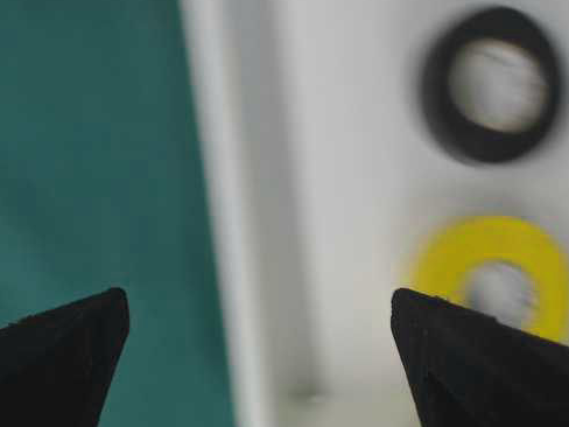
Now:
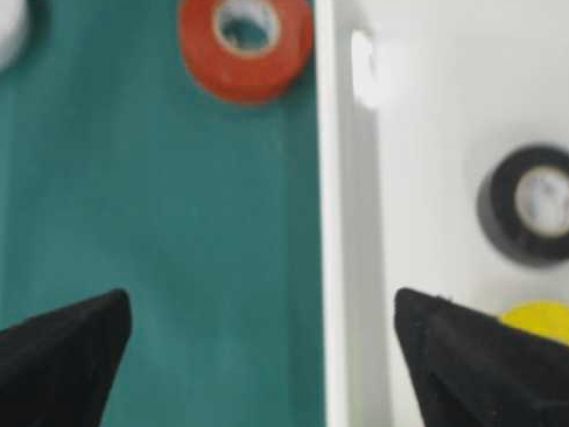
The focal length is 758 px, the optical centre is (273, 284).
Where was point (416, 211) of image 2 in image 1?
[338, 105]
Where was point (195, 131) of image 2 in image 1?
[42, 13]
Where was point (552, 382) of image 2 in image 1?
on the gripper
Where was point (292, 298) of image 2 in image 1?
[188, 228]
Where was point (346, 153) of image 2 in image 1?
[245, 37]
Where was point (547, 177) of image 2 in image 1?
[502, 56]
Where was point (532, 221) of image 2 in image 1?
[480, 116]
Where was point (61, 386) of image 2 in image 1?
on the gripper
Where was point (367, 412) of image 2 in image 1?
[283, 354]
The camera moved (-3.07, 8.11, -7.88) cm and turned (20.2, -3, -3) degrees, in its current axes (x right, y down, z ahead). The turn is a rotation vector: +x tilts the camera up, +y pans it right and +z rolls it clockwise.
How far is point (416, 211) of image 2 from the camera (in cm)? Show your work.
Same point in image 1: (338, 105)
Lens distortion: small
With the camera's turn undone = (338, 105) rotated by (-20.2, 3, 3) degrees = (379, 380)
Disparity in y = 380 - 211 = 169 px
Pixels from centre = 380 - 284 = 96 px
Depth = (focal length * move down - pixels from centre * move ahead) / disparity = (758 * 8.11 - 96 * (-7.88)) / 169 = (6147.38 - (-756.48)) / 169 = 6903.86 / 169 = 40.9 cm
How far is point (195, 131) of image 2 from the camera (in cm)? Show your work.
Same point in image 1: (42, 13)
Lens distortion: small
With the camera's turn undone = (42, 13) rotated by (-20.2, 3, 3) degrees = (104, 283)
Disparity in y = 283 - 131 = 152 px
Pixels from centre = 283 - 284 = -1 px
Depth = (focal length * move down - pixels from centre * move ahead) / disparity = (758 * 8.11 - (-1) * (-7.88)) / 152 = (6147.38 - 7.88) / 152 = 6139.5 / 152 = 40.4 cm
